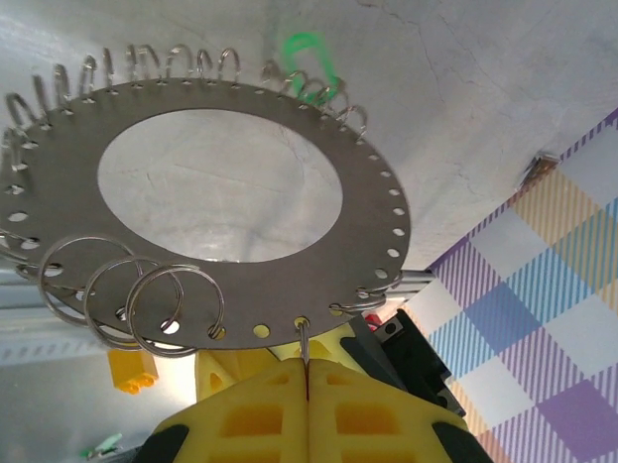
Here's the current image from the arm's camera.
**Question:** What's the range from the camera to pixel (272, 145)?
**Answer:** 0.276 meters

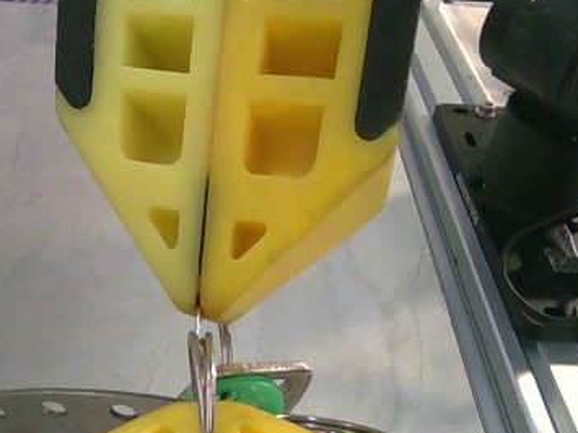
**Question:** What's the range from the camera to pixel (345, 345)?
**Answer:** 0.310 meters

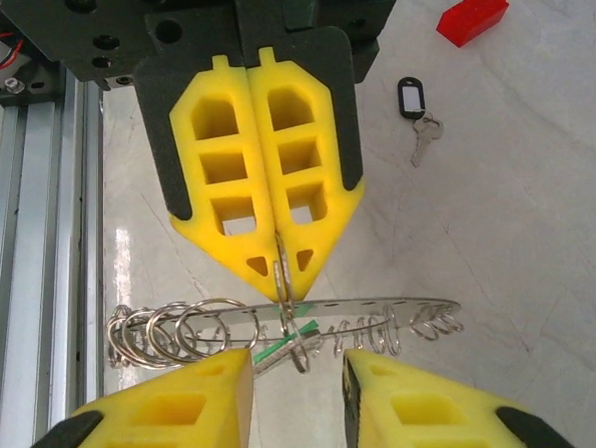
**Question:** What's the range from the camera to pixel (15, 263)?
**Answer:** 0.275 meters

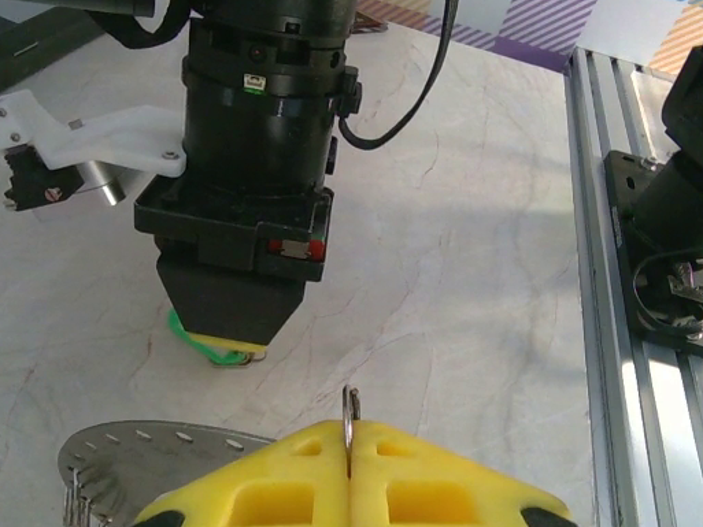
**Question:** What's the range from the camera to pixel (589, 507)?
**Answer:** 0.264 meters

